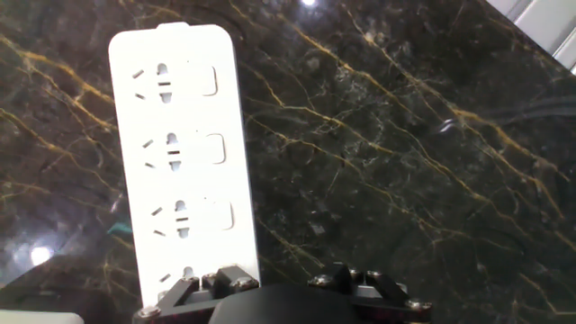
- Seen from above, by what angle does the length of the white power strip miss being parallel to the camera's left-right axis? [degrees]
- 84°.
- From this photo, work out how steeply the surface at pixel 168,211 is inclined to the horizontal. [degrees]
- 1°.
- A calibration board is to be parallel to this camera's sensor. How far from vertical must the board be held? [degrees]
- 84°.
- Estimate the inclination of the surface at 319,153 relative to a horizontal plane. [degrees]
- 0°.
